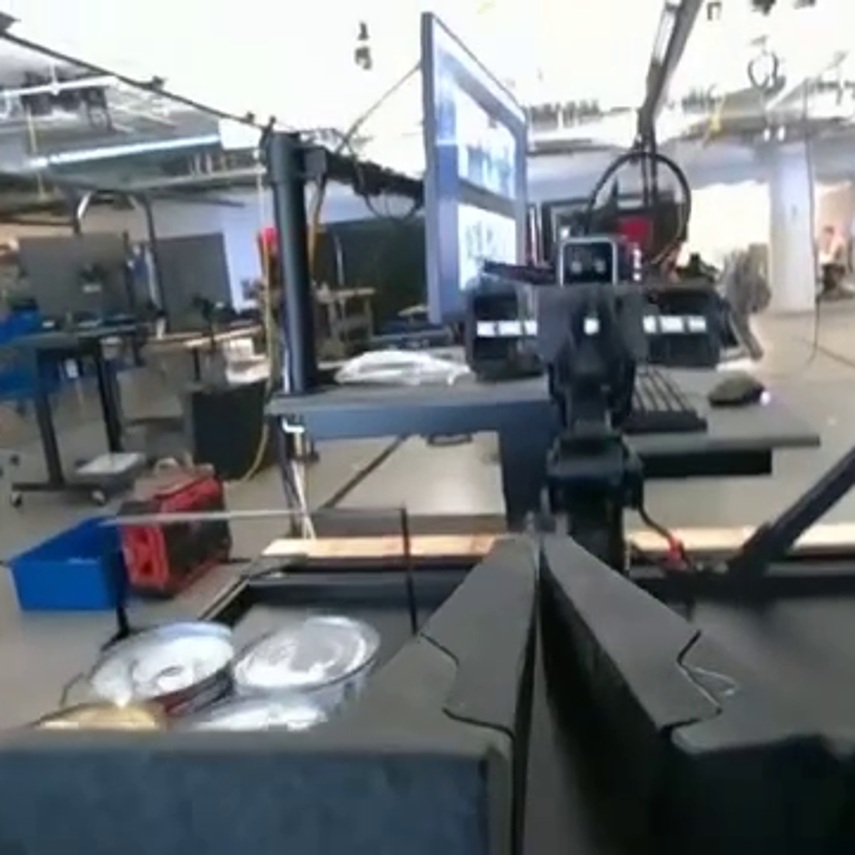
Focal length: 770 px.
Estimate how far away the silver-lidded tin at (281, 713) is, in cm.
40.9
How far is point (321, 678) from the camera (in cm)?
43.3
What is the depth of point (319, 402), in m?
1.321
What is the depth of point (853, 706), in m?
0.555
